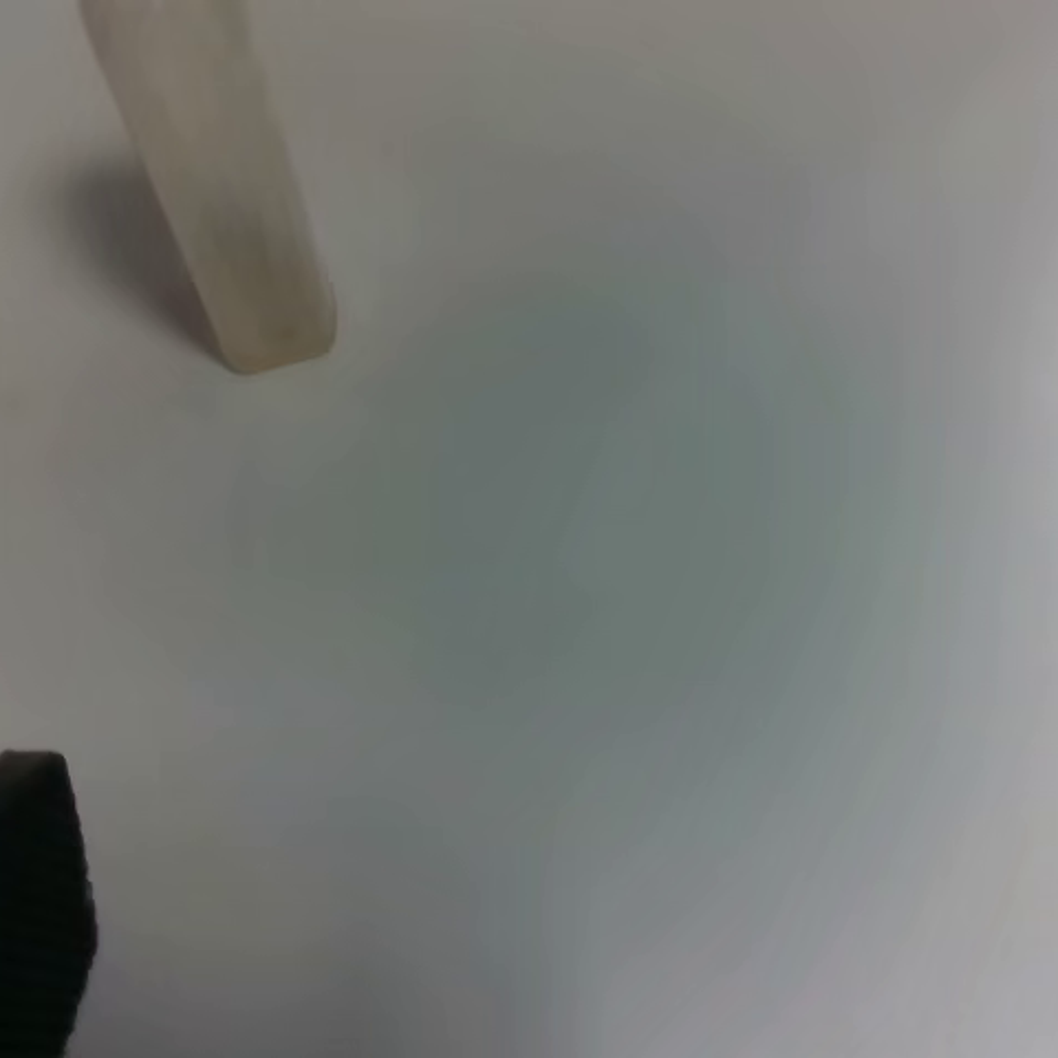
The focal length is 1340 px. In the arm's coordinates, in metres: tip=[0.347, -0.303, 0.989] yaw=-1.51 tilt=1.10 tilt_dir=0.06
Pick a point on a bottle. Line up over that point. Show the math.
Bottle: at (214, 197)
Where the gripper would land: below the image
Offset right in the image ≈ -0.115 m
Offset up in the image ≈ 0.293 m
Image right, in the arm's axes = (cos(yaw), sin(yaw)) = (cos(-1.51), sin(-1.51)) = (0.061, -0.998)
Image up, in the arm's axes = (-sin(yaw), cos(yaw)) = (0.998, 0.061)
Move = offset right * image right + offset up * image up = -0.115 * (0.061, -0.998) + 0.293 * (0.998, 0.061) = (0.285, 0.133) m
Target = tip + move = (0.347, -0.303) + (0.285, 0.133) = (0.632, -0.170) m
Distance to move = sqrt(0.285^2 + 0.133^2) = 0.315 m
Lined up to begin with (within 0.02 m)? 0.315 >= 0.02, so no
